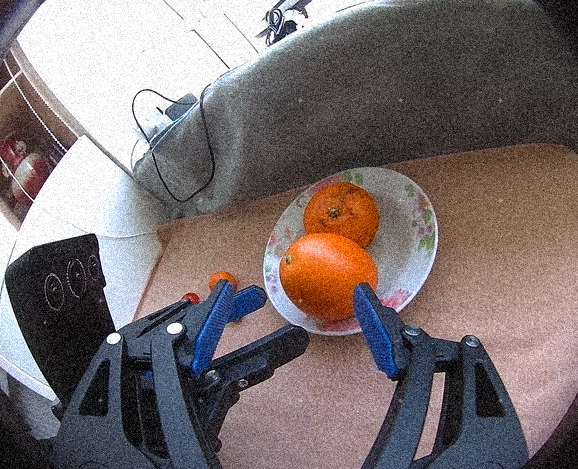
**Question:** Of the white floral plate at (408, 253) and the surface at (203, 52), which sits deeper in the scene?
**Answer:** the surface at (203, 52)

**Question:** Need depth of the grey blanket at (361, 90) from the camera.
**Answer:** about 16.8 centimetres

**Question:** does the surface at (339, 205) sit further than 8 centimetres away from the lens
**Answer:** yes

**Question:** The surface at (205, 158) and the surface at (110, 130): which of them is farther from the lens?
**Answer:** the surface at (110, 130)

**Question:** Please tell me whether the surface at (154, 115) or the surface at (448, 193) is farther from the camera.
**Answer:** the surface at (154, 115)

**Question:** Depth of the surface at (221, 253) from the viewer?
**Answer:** about 35.9 centimetres

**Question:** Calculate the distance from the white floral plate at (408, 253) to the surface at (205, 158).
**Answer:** about 29.7 centimetres

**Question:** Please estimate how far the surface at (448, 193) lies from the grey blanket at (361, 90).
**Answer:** about 13.2 centimetres

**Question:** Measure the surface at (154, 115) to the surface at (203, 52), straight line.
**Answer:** about 68.5 centimetres

